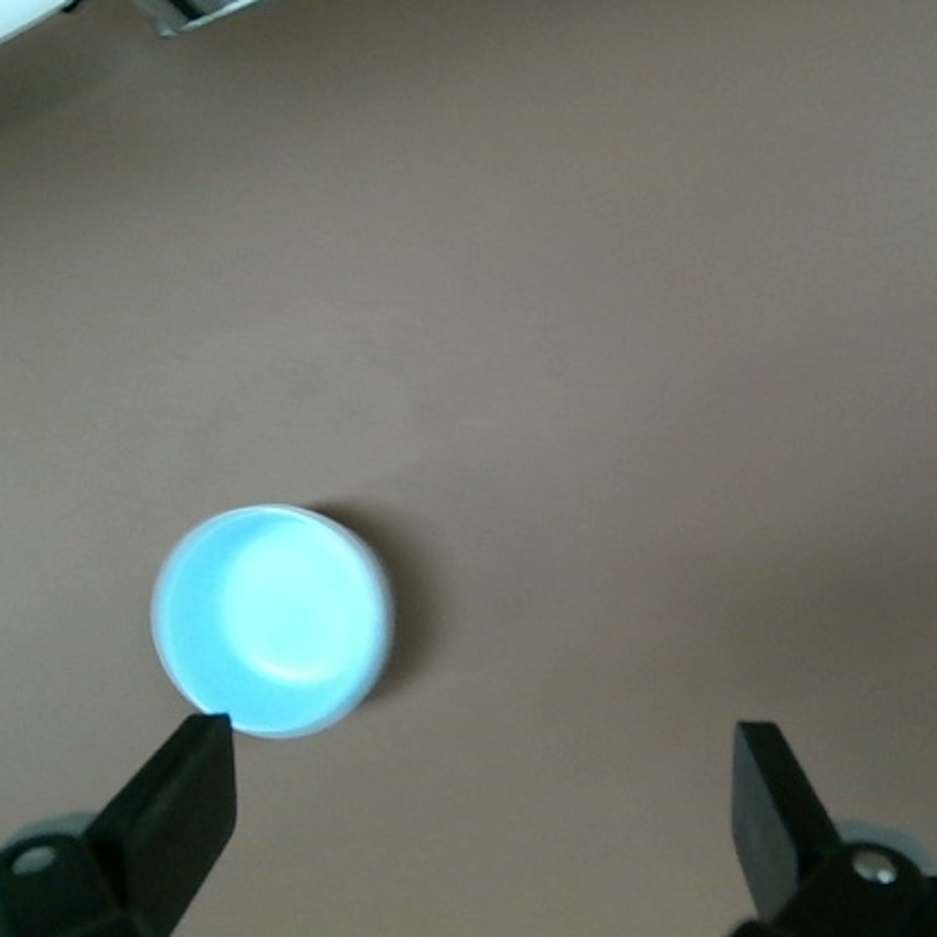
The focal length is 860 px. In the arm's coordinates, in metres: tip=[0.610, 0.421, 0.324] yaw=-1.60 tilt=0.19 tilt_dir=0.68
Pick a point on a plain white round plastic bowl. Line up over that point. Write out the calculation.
Plain white round plastic bowl: pixel (272, 622)
Going straight down, the gripper lands at: (596, 545)
Offset right in the picture: about -0.181 m
Offset up in the picture: about -0.040 m
Picture right, in the arm's axes = (cos(yaw), sin(yaw)) = (cos(-1.60), sin(-1.60)) = (-0.029, -1.000)
Picture up, in the arm's axes = (-sin(yaw), cos(yaw)) = (1.000, -0.029)
Move = offset right * picture right + offset up * picture up = -0.181 * (-0.029, -1.000) + (-0.040) * (1.000, -0.029) = (-0.035, 0.182) m
Goal = tip + move = (0.610, 0.421) + (-0.035, 0.182) = (0.575, 0.603) m
Length of the move = sqrt((-0.035)^2 + 0.182^2) = 0.185 m
Lined up before the move (within 0.02 m)? 0.185 >= 0.02, so no
